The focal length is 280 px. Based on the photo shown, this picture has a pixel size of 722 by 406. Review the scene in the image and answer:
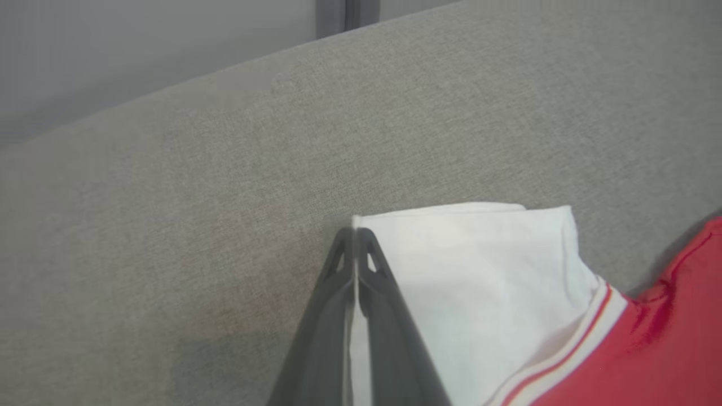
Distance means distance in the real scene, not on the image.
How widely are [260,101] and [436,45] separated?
123 mm

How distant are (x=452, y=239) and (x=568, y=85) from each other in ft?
0.52

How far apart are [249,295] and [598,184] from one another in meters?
0.22

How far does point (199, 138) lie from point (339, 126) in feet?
0.24

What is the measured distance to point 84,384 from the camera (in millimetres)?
106

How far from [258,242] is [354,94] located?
3.99 inches

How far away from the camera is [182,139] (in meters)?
0.14

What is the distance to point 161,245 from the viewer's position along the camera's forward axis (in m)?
0.13

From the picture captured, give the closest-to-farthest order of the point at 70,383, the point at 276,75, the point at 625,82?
the point at 70,383 < the point at 276,75 < the point at 625,82

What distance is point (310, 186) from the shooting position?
14.3cm

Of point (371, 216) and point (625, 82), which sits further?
point (625, 82)

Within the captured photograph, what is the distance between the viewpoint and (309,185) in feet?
0.47

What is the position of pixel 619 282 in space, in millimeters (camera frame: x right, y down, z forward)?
(154, 41, 158)

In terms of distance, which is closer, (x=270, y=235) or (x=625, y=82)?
(x=270, y=235)

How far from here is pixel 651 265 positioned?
0.17 metres

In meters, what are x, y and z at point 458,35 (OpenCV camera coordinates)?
(0.068, -0.126, 0.191)

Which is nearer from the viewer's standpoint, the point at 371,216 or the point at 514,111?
the point at 371,216

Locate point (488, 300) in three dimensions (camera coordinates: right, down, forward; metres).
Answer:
(0.059, 0.040, 0.126)

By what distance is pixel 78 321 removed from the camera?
0.11 metres

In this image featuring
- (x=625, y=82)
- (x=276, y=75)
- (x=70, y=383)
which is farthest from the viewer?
(x=625, y=82)

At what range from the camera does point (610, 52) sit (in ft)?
0.71

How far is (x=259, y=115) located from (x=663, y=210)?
0.888 feet

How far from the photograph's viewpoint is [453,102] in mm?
171
